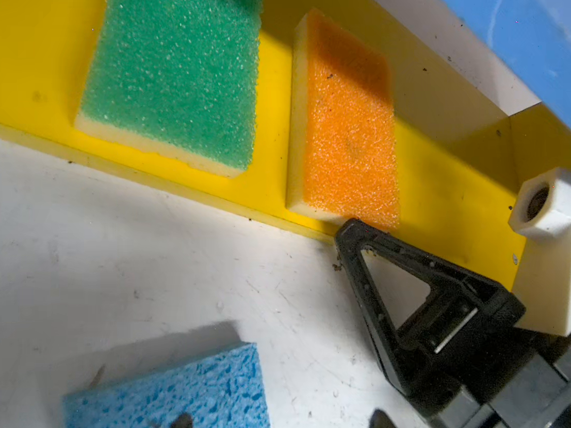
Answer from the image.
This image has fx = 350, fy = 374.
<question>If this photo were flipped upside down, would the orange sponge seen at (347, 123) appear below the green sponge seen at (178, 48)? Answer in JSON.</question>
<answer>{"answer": "no"}</answer>
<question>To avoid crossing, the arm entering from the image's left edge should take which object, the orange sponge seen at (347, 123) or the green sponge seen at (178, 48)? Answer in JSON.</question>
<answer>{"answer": "the green sponge"}</answer>
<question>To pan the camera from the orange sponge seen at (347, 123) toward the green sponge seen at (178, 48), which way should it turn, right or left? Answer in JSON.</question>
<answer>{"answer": "left"}</answer>
